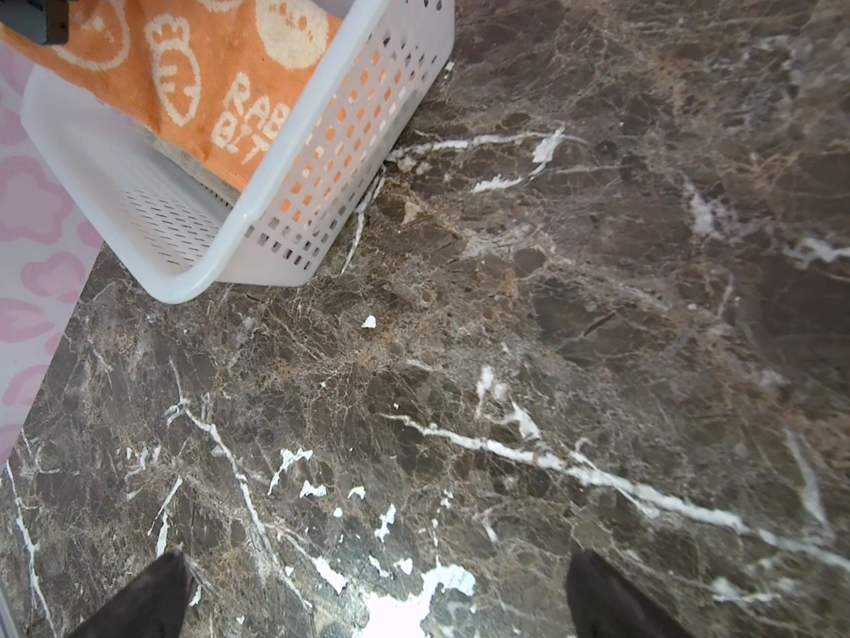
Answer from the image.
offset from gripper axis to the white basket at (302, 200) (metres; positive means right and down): -0.036, -0.061
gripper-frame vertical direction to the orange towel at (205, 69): up
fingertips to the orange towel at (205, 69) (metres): 0.301
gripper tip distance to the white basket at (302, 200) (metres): 0.173
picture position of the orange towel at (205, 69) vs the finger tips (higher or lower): higher
